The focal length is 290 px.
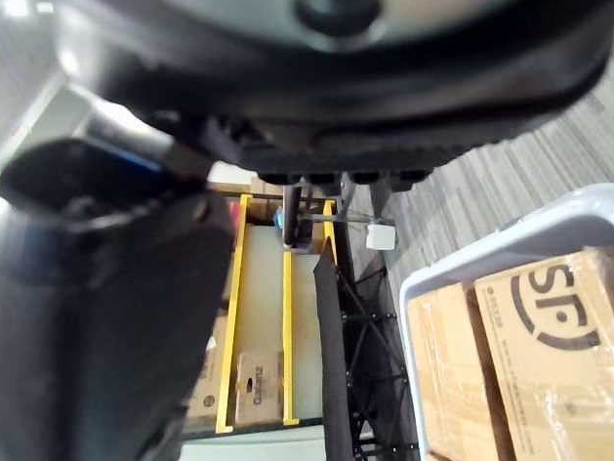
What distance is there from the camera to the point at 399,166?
0.235 feet

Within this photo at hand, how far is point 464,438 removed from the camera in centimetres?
33.2

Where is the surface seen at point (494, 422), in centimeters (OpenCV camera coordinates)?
(19.2, 19.6, 29.5)

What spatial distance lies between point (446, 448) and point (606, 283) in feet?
0.912

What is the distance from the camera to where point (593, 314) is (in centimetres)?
21.1

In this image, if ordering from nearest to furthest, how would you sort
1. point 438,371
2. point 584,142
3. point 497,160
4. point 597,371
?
point 597,371 < point 438,371 < point 584,142 < point 497,160

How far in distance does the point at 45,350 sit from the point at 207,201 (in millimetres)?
39

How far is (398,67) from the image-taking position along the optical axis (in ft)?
0.147

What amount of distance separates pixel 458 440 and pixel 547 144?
0.874 m

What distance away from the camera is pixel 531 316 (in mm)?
259

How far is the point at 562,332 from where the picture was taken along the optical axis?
0.232m

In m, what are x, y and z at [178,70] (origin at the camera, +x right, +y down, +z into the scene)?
(-0.020, -0.024, 0.046)

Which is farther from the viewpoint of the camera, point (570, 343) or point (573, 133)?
point (573, 133)

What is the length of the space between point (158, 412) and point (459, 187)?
1314 millimetres

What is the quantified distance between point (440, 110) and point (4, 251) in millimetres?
77

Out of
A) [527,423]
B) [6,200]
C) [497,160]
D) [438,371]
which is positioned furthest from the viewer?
[497,160]

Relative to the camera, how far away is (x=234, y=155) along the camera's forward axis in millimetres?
62

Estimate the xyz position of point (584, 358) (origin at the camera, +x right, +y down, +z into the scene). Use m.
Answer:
(0.209, 0.097, 0.215)

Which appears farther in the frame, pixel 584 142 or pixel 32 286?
pixel 584 142

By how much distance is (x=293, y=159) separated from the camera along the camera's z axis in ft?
0.214

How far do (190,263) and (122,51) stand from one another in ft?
0.127

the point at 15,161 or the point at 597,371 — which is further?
the point at 597,371

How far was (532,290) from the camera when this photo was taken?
25.9cm
